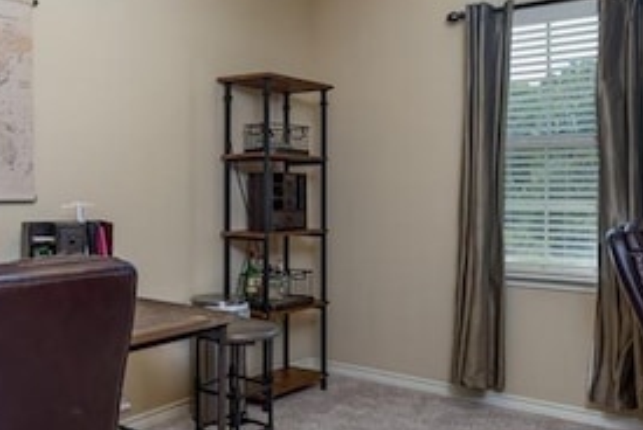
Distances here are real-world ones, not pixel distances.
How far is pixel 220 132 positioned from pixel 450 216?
4.71 feet

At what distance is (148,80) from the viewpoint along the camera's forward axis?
3.58 meters

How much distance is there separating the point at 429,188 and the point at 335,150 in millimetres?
709

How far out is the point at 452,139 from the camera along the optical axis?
4.18m

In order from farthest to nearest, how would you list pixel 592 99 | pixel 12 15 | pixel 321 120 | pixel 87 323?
pixel 321 120 > pixel 592 99 > pixel 12 15 > pixel 87 323

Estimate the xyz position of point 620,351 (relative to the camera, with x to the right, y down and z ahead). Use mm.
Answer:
(1440, 658, 3582)

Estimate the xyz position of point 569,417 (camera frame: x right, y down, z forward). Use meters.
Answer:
(1.29, 1.06, 3.86)

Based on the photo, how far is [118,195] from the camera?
11.2ft

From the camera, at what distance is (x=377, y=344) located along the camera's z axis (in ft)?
14.8

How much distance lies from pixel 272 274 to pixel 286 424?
836mm

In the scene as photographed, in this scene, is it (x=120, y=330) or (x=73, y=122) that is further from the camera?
(x=73, y=122)

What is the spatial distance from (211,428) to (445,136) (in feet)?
6.93

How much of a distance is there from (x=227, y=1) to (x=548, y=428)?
293cm

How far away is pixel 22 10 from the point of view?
2919 mm

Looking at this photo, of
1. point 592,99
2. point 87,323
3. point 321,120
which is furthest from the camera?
point 321,120

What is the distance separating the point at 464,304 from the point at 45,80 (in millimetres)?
2544

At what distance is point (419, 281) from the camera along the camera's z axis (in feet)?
14.2

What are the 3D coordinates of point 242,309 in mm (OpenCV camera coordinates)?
(-426, 486, 3638)

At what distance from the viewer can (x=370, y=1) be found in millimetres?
4471

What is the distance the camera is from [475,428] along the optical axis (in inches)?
146

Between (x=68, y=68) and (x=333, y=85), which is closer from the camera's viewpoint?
(x=68, y=68)

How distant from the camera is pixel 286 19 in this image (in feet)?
14.8

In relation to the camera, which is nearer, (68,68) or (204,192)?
(68,68)
